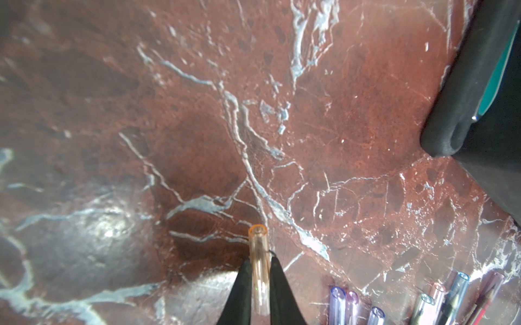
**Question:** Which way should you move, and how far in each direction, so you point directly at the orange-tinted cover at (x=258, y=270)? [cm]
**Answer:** 0.1 centimetres left; 0.4 centimetres down

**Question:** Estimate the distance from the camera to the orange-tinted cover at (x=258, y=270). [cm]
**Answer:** 9.7 centimetres

